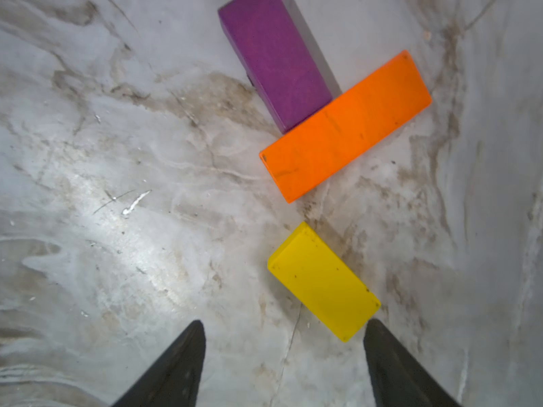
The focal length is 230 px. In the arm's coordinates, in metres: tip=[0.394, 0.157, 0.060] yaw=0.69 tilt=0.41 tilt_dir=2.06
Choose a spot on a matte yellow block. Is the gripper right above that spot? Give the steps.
Matte yellow block: at (305, 265)
Spot straight below the gripper: (281, 288)
Gap right in the image ≈ 0.011 m
Gap up in the image ≈ 0.018 m
Image right, in the arm's axes = (cos(yaw), sin(yaw)) = (cos(0.69), sin(0.69)) = (0.771, 0.637)
Image up, in the arm's axes = (-sin(yaw), cos(yaw)) = (-0.637, 0.771)
Move = gap right * image right + gap up * image up = 0.011 * (0.771, 0.637) + 0.018 * (-0.637, 0.771) = (-0.003, 0.021) m
New position = tip + move = (0.394, 0.157) + (-0.003, 0.021) = (0.391, 0.178) m
Length of the move = sqrt((-0.003)^2 + 0.021^2) = 0.021 m
Lined up (within 0.02 m)? 0.021 >= 0.02, so no
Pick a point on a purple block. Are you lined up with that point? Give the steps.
Purple block: at (258, 24)
Spot straight below the gripper: (281, 288)
Gap right in the image ≈ -0.014 m
Gap up in the image ≈ 0.127 m
Image right, in the arm's axes = (cos(yaw), sin(yaw)) = (cos(0.69), sin(0.69)) = (0.771, 0.637)
Image up, in the arm's axes = (-sin(yaw), cos(yaw)) = (-0.637, 0.771)
Move = gap right * image right + gap up * image up = -0.014 * (0.771, 0.637) + 0.127 * (-0.637, 0.771) = (-0.092, 0.089) m
New position = tip + move = (0.394, 0.157) + (-0.092, 0.089) = (0.302, 0.246) m
Length of the move = sqrt((-0.092)^2 + 0.089^2) = 0.128 m
Lined up (within 0.02 m)? 0.128 >= 0.02, so no
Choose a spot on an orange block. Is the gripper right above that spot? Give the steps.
Orange block: at (335, 136)
Spot straight below the gripper: (281, 288)
Gap right in the image ≈ 0.026 m
Gap up in the image ≈ 0.080 m
Image right, in the arm's axes = (cos(yaw), sin(yaw)) = (cos(0.69), sin(0.69)) = (0.771, 0.637)
Image up, in the arm's axes = (-sin(yaw), cos(yaw)) = (-0.637, 0.771)
Move = gap right * image right + gap up * image up = 0.026 * (0.771, 0.637) + 0.080 * (-0.637, 0.771) = (-0.031, 0.078) m
New position = tip + move = (0.394, 0.157) + (-0.031, 0.078) = (0.363, 0.235) m
Length of the move = sqrt((-0.031)^2 + 0.078^2) = 0.084 m
Lined up (within 0.02 m)? 0.084 >= 0.02, so no
